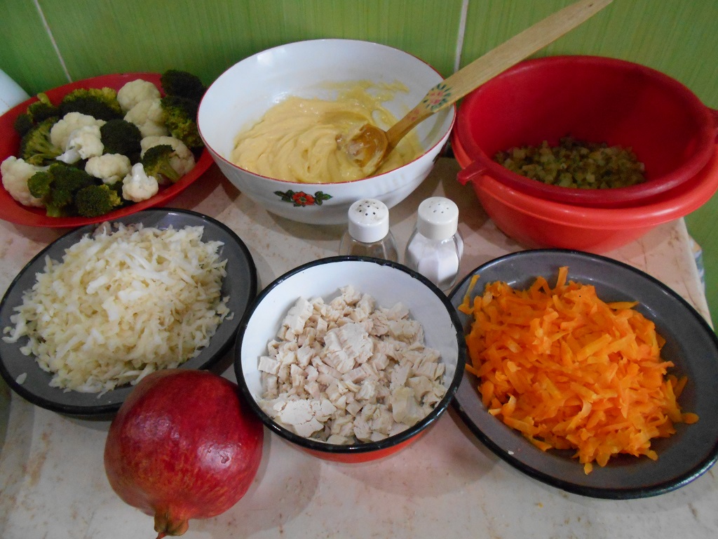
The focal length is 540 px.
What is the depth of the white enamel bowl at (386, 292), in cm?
38.3
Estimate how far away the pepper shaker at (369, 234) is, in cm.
45.5
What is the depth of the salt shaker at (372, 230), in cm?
45.5
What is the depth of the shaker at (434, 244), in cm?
45.4
